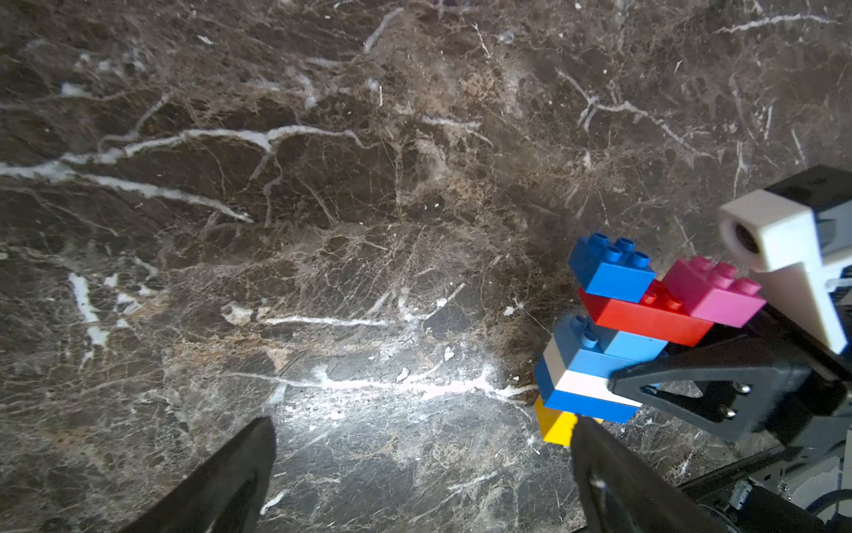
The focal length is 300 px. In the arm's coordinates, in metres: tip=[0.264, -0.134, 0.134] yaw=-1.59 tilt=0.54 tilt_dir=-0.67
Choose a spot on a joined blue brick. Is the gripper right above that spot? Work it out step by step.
Joined blue brick: pixel (625, 345)
Where the gripper would land: (362, 334)
Offset right in the image ≈ 0.148 m
Offset up in the image ≈ 0.001 m
Image right, in the arm's axes = (cos(yaw), sin(yaw)) = (cos(-1.59), sin(-1.59)) = (-0.019, -1.000)
Image up, in the arm's axes = (-sin(yaw), cos(yaw)) = (1.000, -0.019)
Move = offset right × image right + offset up × image up = 0.148 × (-0.019, -1.000) + 0.001 × (1.000, -0.019) = (-0.002, -0.148) m
New position = tip + move = (0.264, -0.134) + (-0.002, -0.148) = (0.262, -0.282) m
Distance to move = √((-0.002)² + (-0.148)²) = 0.148 m
Lined up (within 0.02 m)? 0.148 ≥ 0.02, so no
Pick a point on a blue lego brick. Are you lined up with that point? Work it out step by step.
Blue lego brick: pixel (613, 272)
Where the gripper would land: (362, 334)
Offset right in the image ≈ 0.121 m
Offset up in the image ≈ 0.044 m
Image right, in the arm's axes = (cos(yaw), sin(yaw)) = (cos(-1.59), sin(-1.59)) = (-0.019, -1.000)
Image up, in the arm's axes = (-sin(yaw), cos(yaw)) = (1.000, -0.019)
Move = offset right × image right + offset up × image up = 0.121 × (-0.019, -1.000) + 0.044 × (1.000, -0.019) = (0.042, -0.122) m
New position = tip + move = (0.264, -0.134) + (0.042, -0.122) = (0.306, -0.256) m
Distance to move = √(0.042² + (-0.122)²) = 0.129 m
Lined up (within 0.02 m)? 0.129 ≥ 0.02, so no
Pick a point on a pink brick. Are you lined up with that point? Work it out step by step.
Pink brick: pixel (720, 298)
Where the gripper would land: (362, 334)
Offset right in the image ≈ 0.176 m
Offset up in the image ≈ 0.030 m
Image right, in the arm's axes = (cos(yaw), sin(yaw)) = (cos(-1.59), sin(-1.59)) = (-0.019, -1.000)
Image up, in the arm's axes = (-sin(yaw), cos(yaw)) = (1.000, -0.019)
Move = offset right × image right + offset up × image up = 0.176 × (-0.019, -1.000) + 0.030 × (1.000, -0.019) = (0.027, -0.177) m
New position = tip + move = (0.264, -0.134) + (0.027, -0.177) = (0.291, -0.311) m
Distance to move = √(0.027² + (-0.177)²) = 0.179 m
Lined up (within 0.02 m)? 0.179 ≥ 0.02, so no
